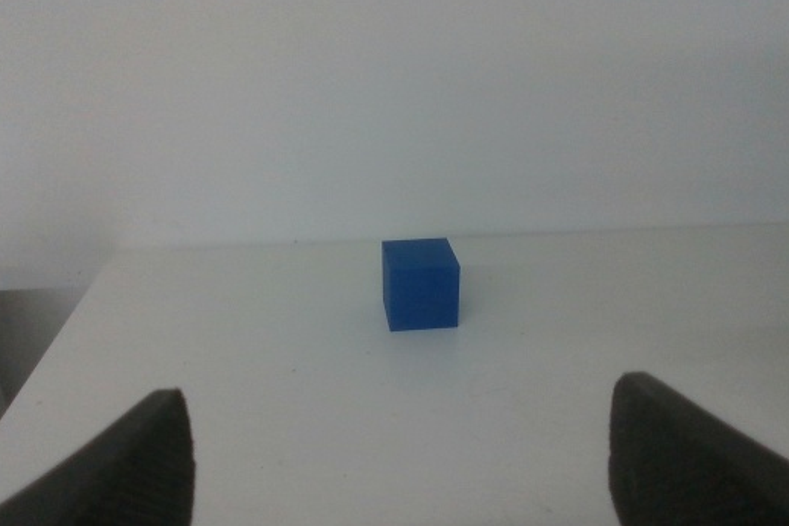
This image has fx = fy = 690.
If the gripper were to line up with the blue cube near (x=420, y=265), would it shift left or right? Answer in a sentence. From the hand's current position, the blue cube near (x=420, y=265) is to the right.
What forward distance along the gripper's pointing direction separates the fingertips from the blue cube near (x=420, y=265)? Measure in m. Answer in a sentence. The remaining forward travel before the fingers are even with the blue cube near (x=420, y=265) is 0.350m.
